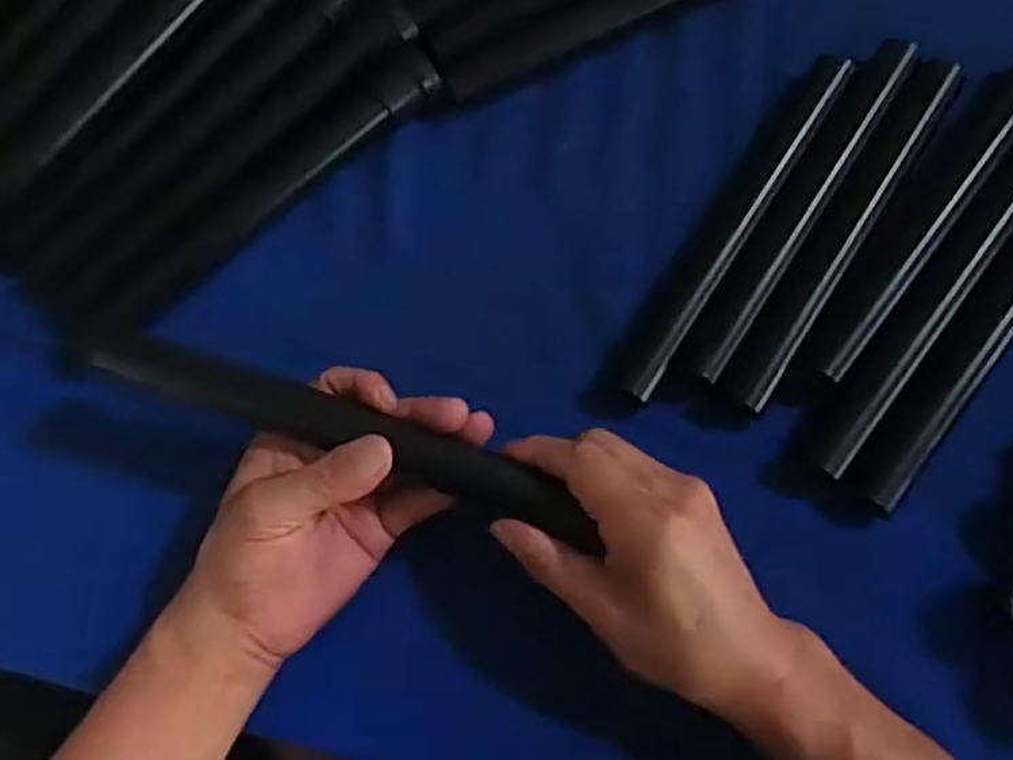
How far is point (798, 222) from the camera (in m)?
0.400
